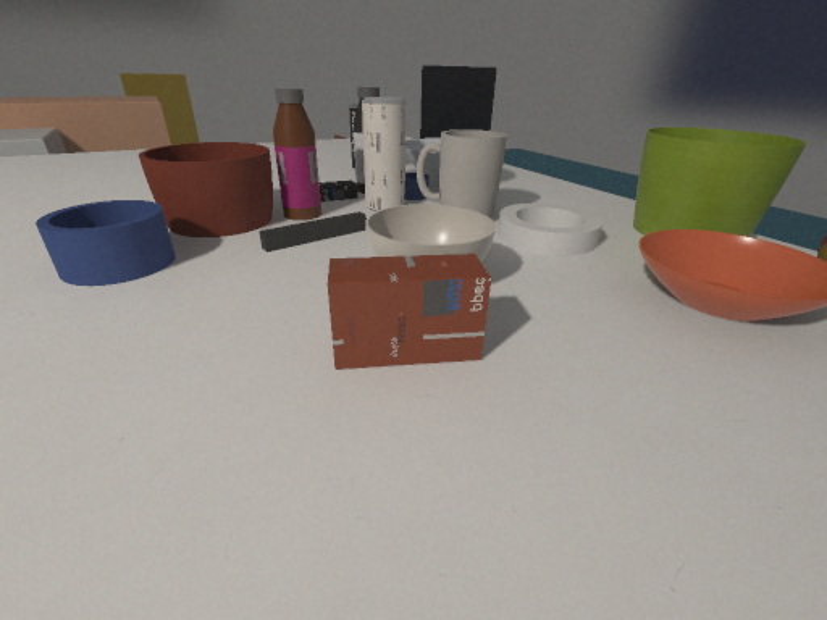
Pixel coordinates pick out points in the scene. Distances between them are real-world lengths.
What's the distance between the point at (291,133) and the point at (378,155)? 10.4 cm.
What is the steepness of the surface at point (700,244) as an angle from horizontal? 50 deg.
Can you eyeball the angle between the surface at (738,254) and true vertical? 42 deg.
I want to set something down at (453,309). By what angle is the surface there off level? 90 deg.
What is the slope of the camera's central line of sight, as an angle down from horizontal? 30 deg.
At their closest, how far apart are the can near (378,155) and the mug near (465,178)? 2.1 cm.
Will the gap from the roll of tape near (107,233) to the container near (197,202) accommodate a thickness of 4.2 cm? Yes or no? No.
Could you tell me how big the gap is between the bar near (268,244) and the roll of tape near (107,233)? 8.1 cm.
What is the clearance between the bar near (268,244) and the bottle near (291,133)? 5.9 cm.
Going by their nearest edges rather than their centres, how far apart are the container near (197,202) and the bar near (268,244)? 5.1 cm.
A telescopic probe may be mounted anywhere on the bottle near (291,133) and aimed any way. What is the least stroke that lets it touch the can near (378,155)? 6.0 cm.
